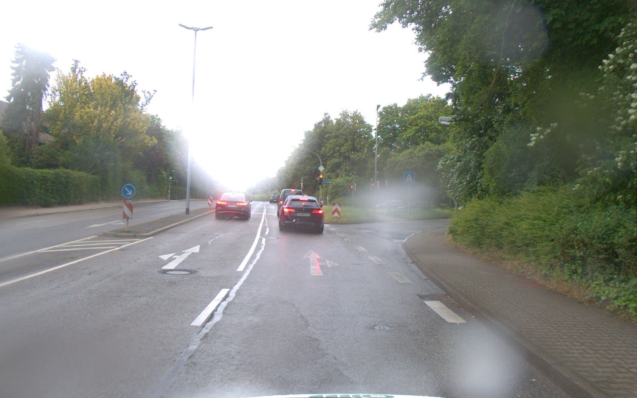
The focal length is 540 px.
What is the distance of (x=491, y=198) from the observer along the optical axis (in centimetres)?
1539

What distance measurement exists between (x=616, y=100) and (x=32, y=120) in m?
48.2

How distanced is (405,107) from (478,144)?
2191 inches

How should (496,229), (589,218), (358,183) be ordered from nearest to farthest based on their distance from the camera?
1. (589,218)
2. (496,229)
3. (358,183)

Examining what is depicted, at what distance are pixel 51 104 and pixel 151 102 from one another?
8624 millimetres

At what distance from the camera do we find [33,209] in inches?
1232

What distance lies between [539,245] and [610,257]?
2284mm

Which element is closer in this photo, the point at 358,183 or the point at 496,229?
the point at 496,229

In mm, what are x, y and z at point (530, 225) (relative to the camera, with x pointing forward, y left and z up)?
(10795, -4164, -573)

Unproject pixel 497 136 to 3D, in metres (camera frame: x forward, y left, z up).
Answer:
(18.46, -5.99, 1.96)

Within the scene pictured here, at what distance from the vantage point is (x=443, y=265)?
12.3 meters

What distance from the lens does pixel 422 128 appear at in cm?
7251

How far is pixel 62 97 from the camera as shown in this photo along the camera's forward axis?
47.3 m

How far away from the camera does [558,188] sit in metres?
11.5

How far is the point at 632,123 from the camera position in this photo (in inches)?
291

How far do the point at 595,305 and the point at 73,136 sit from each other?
4783 centimetres

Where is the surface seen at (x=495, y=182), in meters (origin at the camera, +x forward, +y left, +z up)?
(15.21, -4.88, 0.35)

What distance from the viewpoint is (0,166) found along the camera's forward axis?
2711cm

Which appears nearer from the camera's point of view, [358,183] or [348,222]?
[348,222]

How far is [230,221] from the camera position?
28771 mm

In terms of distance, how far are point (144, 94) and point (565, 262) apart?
4751cm

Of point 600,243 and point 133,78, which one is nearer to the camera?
point 600,243

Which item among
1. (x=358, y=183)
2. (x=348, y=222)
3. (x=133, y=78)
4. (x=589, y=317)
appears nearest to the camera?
(x=589, y=317)
